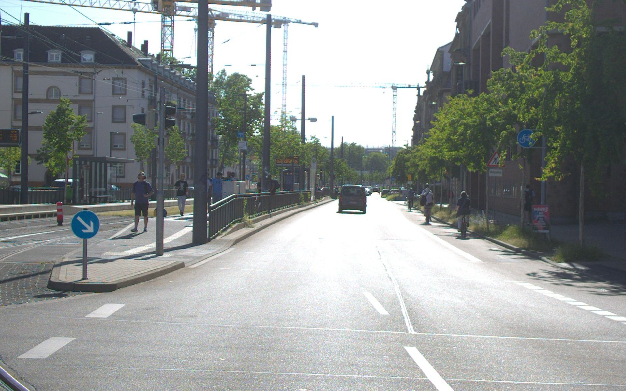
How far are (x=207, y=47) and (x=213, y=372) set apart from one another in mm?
19922

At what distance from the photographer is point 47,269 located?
69.1 ft

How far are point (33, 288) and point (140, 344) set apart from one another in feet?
20.6

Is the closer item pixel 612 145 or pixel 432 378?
pixel 432 378

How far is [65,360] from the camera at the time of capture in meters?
10.3

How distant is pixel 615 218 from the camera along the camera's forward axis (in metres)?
53.2

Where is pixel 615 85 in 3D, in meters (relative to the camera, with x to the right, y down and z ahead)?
(7.25, -2.52, 26.62)

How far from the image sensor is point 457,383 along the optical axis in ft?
31.0

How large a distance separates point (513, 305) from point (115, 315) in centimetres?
630

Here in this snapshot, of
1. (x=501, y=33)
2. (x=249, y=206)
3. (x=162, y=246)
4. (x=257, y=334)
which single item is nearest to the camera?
(x=257, y=334)

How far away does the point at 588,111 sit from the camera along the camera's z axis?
27691 mm

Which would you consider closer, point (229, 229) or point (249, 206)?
point (229, 229)

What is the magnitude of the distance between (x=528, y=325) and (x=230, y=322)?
12.5 ft

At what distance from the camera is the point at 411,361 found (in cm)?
1082

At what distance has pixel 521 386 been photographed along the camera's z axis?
31.1 feet

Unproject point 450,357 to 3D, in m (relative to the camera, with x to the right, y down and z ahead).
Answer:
(1.40, 1.65, 11.18)

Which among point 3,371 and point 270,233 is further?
point 270,233

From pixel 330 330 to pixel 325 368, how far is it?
2.90 meters

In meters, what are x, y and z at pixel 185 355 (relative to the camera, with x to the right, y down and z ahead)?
(-1.22, 1.58, 10.83)

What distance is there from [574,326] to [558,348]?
216 cm

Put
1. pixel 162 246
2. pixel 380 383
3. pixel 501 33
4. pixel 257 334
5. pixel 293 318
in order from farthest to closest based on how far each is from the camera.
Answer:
pixel 501 33 → pixel 162 246 → pixel 293 318 → pixel 257 334 → pixel 380 383

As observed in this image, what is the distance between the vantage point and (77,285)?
54.1 ft

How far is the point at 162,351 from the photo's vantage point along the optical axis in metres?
11.1
